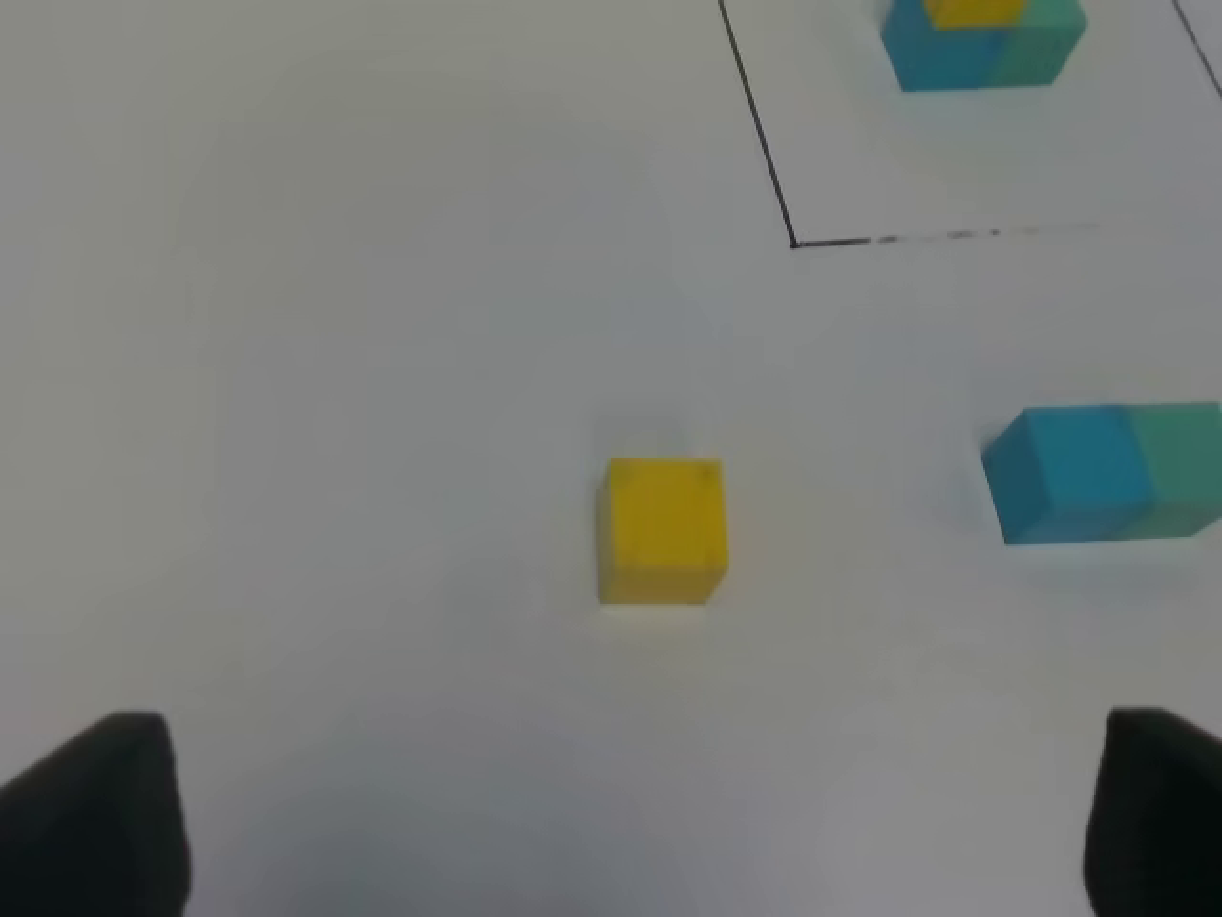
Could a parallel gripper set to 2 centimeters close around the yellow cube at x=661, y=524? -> no
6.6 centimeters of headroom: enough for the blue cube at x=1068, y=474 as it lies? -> yes
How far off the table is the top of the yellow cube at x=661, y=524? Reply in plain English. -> Measured up from the table, the highest point of the yellow cube at x=661, y=524 is at 4.1 centimeters.
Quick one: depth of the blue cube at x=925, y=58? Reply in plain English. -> From where the picture was taken, the blue cube at x=925, y=58 is about 54.1 centimeters away.
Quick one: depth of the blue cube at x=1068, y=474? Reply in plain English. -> The camera sees the blue cube at x=1068, y=474 at a depth of 42.7 centimeters.
